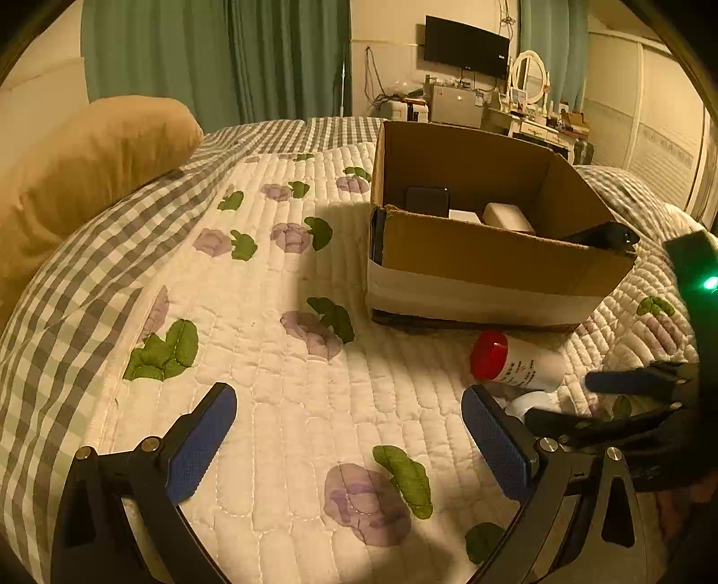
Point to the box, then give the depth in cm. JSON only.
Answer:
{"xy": [494, 265], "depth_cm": 15.2}

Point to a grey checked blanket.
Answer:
(67, 315)

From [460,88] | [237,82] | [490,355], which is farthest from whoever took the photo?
[237,82]

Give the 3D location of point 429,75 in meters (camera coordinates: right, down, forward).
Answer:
(0.626, -1.786, 1.501)

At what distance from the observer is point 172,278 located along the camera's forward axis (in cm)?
13.7

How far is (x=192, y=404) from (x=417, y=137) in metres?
0.308

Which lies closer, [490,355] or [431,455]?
[431,455]

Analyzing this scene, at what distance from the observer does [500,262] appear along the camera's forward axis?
0.489 ft

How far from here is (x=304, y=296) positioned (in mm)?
215

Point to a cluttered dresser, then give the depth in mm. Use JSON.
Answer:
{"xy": [530, 117], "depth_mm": 1439}

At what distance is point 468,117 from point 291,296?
2.124 meters

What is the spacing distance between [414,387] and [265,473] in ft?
0.384

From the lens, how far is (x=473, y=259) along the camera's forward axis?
152mm

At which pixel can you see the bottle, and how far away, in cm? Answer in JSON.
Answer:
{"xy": [521, 364], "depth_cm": 16.6}

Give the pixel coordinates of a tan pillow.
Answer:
[90, 166]

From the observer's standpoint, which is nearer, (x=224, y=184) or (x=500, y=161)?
(x=500, y=161)

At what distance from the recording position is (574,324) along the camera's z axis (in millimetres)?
196

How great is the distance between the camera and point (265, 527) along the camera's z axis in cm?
7.5

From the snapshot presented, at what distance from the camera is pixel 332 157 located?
0.404 m

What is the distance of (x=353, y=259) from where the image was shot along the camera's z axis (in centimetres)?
25.9

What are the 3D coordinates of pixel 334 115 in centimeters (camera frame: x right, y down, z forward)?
(-11.6, -158.9, 189.3)

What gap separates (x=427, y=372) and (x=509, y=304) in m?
0.079
